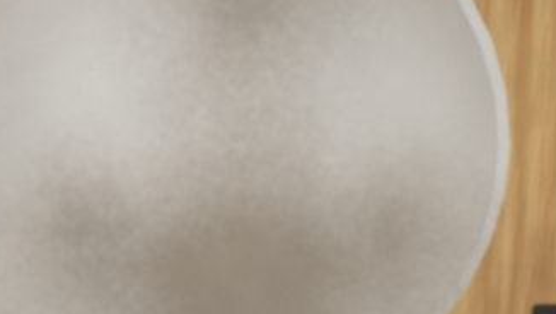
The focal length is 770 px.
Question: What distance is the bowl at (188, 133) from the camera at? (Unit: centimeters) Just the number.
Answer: 24.3

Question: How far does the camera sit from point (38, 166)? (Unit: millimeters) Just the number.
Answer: 239

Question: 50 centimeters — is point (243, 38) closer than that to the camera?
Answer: Yes

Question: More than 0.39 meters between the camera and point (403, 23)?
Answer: No

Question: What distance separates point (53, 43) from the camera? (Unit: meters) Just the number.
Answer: 0.225

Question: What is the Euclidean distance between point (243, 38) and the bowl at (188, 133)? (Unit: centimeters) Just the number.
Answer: 3.5

